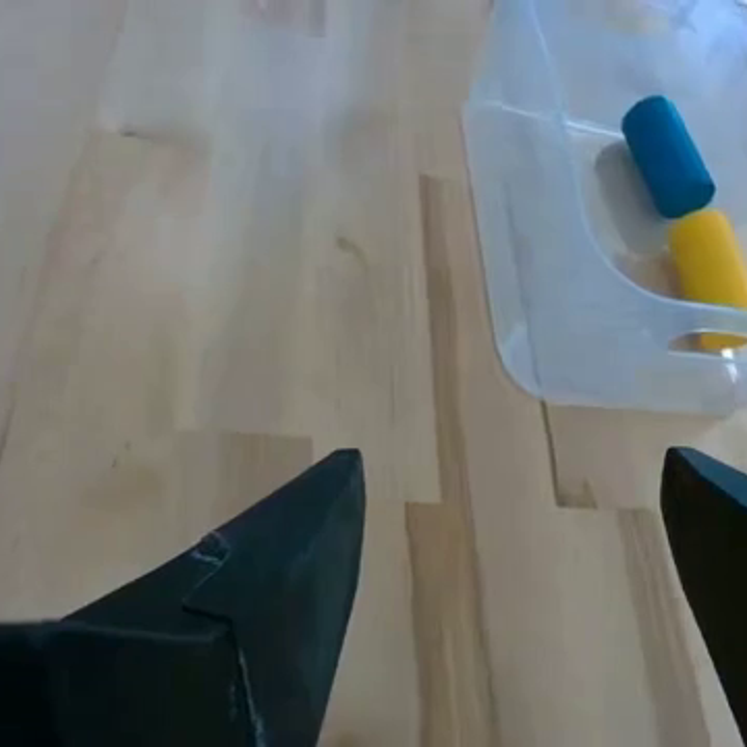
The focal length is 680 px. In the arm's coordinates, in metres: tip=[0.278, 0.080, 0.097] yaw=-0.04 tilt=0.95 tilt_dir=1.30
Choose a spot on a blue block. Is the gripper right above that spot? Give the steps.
Blue block: pixel (660, 144)
Where the gripper would land: (380, 628)
Gap right in the picture ≈ 0.120 m
Gap up in the picture ≈ 0.235 m
Picture right, in the arm's axes = (cos(yaw), sin(yaw)) = (cos(-0.04), sin(-0.04)) = (0.999, -0.040)
Picture up, in the arm's axes = (-sin(yaw), cos(yaw)) = (0.040, 0.999)
Move = gap right × picture right + gap up × picture up = 0.120 × (0.999, -0.040) + 0.235 × (0.040, 0.999) = (0.129, 0.230) m
New position = tip + move = (0.278, 0.080) + (0.129, 0.230) = (0.407, 0.310) m
Length of the move = √(0.129² + 0.230²) = 0.264 m
Lined up (within 0.02 m)? 0.264 ≥ 0.02, so no
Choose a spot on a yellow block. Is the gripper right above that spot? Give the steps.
Yellow block: pixel (714, 281)
Where the gripper would land: (380, 628)
Gap right in the picture ≈ 0.138 m
Gap up in the picture ≈ 0.156 m
Picture right, in the arm's axes = (cos(yaw), sin(yaw)) = (cos(-0.04), sin(-0.04)) = (0.999, -0.040)
Picture up, in the arm's axes = (-sin(yaw), cos(yaw)) = (0.040, 0.999)
Move = gap right × picture right + gap up × picture up = 0.138 × (0.999, -0.040) + 0.156 × (0.040, 0.999) = (0.144, 0.150) m
New position = tip + move = (0.278, 0.080) + (0.144, 0.150) = (0.422, 0.230) m
Length of the move = √(0.144² + 0.150²) = 0.208 m
Lined up (within 0.02 m)? 0.208 ≥ 0.02, so no
